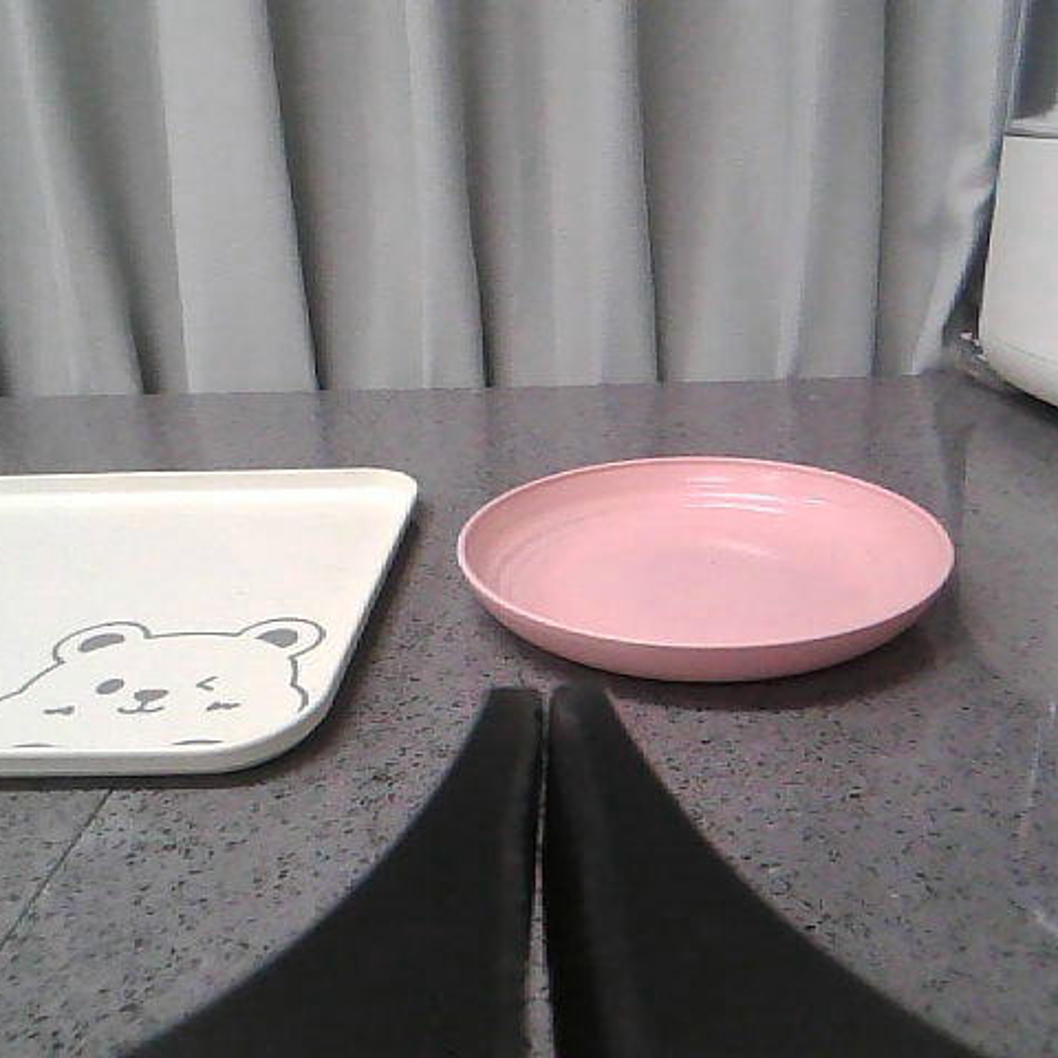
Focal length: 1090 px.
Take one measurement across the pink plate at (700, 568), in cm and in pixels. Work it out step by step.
Physical size ≈ 18.8 cm
Opposite edges: (463, 568), (948, 568)
Size in pixels = 948 - 463 = 485 px
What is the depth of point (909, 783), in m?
0.334
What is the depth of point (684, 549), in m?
0.493
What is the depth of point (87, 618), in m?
0.456
